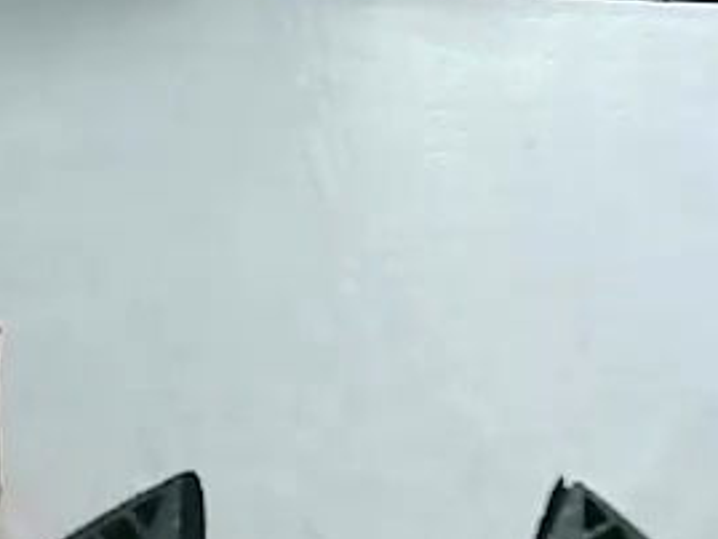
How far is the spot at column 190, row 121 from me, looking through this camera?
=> Maybe 37.8 centimetres.
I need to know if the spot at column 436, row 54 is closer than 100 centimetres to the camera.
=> yes
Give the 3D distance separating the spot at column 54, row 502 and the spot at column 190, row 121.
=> Best guess: 15.7 centimetres.
